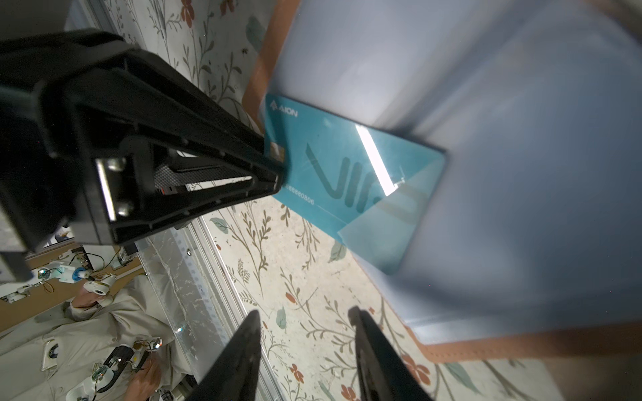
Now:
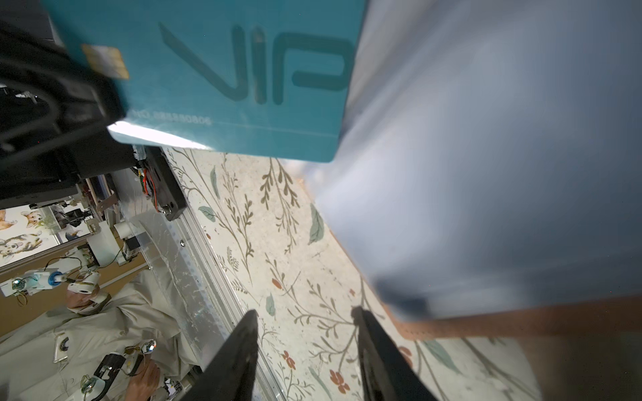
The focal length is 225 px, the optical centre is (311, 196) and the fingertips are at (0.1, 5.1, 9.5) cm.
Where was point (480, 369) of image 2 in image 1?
[499, 389]
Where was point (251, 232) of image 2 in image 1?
[267, 246]
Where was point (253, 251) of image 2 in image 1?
[268, 265]
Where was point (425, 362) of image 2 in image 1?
[444, 381]
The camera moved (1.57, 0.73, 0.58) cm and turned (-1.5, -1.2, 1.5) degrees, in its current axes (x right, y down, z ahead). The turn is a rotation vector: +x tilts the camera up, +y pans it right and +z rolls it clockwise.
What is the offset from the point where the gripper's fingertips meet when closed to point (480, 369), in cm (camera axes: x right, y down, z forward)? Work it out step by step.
Same point in image 1: (499, 389)
Lens distortion: small
Corrected for the turn = (499, 389) rotated by (1.5, 1.2, -1.5) degrees = (508, 377)
Parallax in x = 508 - 480 = 28 px
Pixels from centre = 508 - 311 = 197 px
Depth = (focal length · move right - pixels from centre · move ahead) / parallax = (225 · 1.57 - 197 · 0.58) / 28 = (353.25 - 114.26) / 28 = 238.99 / 28 = 8.5 cm
Right of the camera ≈ 6.5 cm
Down from the camera ≈ 6.1 cm
From the fingertips = (right, down, depth) - fingertips = (6.5, 6.1, 8.5) - (0.1, 5.1, 9.5) = (6.4, 1.0, -1.0) cm
Between the fingers? no
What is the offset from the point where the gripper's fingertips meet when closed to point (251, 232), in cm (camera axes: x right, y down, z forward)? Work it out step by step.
Same point in image 1: (267, 246)
Lens distortion: small
Corrected for the turn = (267, 246) rotated by (1.5, 1.2, -1.5) degrees = (273, 241)
Parallax in x = 273 - 251 = 22 px
Pixels from centre = 273 - 311 = -38 px
Depth = (focal length · move right - pixels from centre · move ahead) / parallax = (225 · 1.57 - (-38) · 0.58) / 22 = (353.25 - (-22.04)) / 22 = 375.29 / 22 = 17.1 cm
Right of the camera ≈ -4.5 cm
Down from the camera ≈ 2.5 cm
From the fingertips = (right, down, depth) - fingertips = (-4.5, 2.5, 17.1) - (0.1, 5.1, 9.5) = (-4.6, -2.6, 7.6) cm
Between the fingers? no
